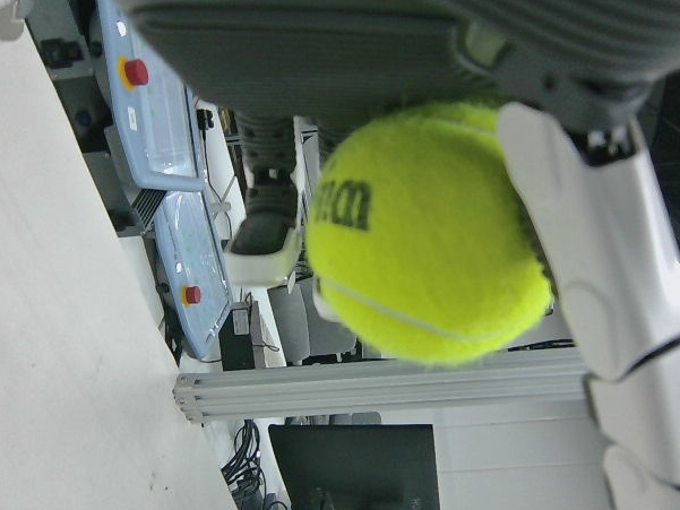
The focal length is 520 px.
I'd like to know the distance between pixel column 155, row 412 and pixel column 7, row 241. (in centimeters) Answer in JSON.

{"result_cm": 27.4}

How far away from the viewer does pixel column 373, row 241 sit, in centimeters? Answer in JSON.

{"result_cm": 11.2}

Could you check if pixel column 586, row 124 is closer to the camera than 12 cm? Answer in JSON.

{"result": true}

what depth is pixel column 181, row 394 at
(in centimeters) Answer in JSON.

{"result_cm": 63.8}

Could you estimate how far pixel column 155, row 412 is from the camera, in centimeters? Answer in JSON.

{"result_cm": 57.7}

